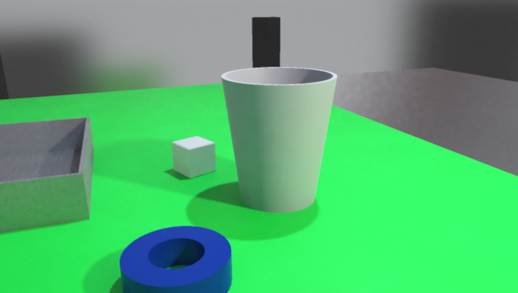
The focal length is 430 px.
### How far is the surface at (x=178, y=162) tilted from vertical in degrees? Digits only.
0

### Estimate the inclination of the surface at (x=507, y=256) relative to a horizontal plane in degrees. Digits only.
0

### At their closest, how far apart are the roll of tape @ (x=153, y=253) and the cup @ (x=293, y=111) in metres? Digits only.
0.07

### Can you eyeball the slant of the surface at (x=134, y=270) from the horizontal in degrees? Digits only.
0

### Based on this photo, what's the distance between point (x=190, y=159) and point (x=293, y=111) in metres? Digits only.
0.13

